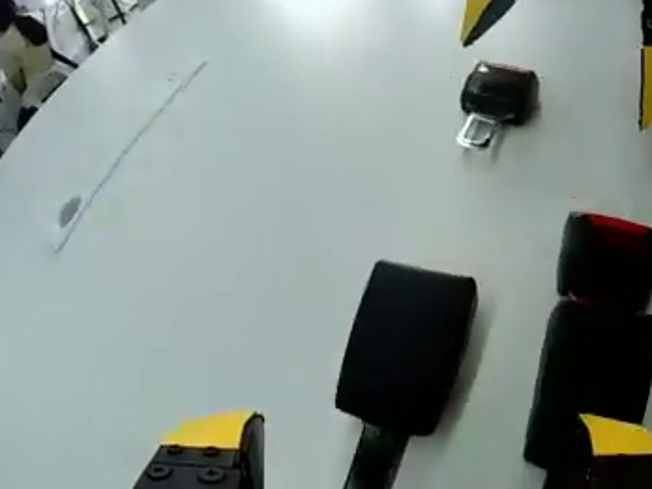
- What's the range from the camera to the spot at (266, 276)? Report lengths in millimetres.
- 230 millimetres
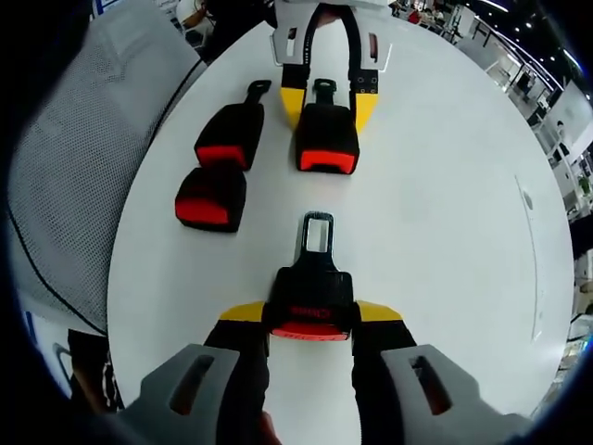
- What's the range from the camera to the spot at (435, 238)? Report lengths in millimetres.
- 146 millimetres
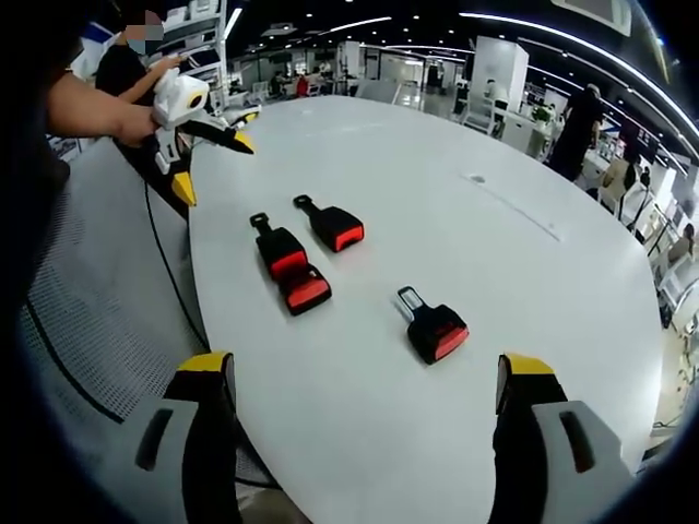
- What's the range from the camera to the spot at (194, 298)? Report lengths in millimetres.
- 250 millimetres
